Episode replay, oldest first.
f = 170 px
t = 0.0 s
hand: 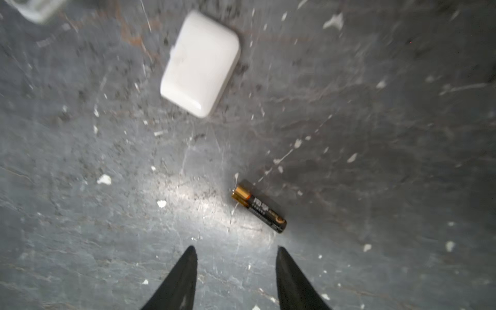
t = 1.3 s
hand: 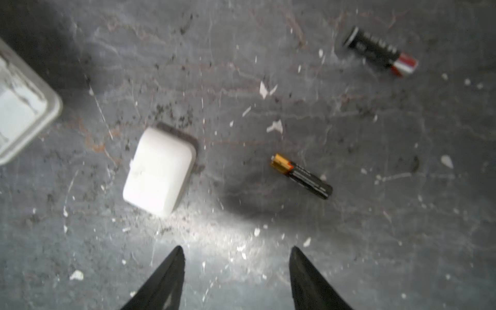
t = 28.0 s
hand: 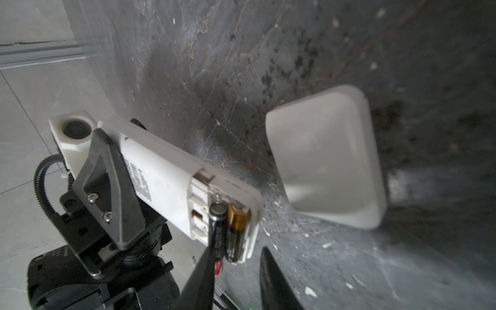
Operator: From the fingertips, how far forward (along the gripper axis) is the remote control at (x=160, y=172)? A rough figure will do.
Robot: Along the gripper's pointing direction, the remote control at (x=160, y=172) lies ahead of the fingertips by 2 cm.
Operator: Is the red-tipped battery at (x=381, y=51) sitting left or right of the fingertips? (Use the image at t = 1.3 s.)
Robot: The red-tipped battery at (x=381, y=51) lies to the gripper's right.
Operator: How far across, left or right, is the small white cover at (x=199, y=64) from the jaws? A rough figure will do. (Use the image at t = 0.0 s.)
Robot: The lateral offset of the small white cover at (x=199, y=64) from the gripper fingertips is 2 cm left.
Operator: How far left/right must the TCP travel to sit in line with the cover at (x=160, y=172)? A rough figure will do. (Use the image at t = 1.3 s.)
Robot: The side-to-side move that centers the gripper on the cover at (x=160, y=172) is 5 cm left.
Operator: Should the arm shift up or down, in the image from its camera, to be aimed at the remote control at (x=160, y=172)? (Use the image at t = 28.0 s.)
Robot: To aim directly at the remote control at (x=160, y=172), the end effector must shift, in its own camera frame, up.
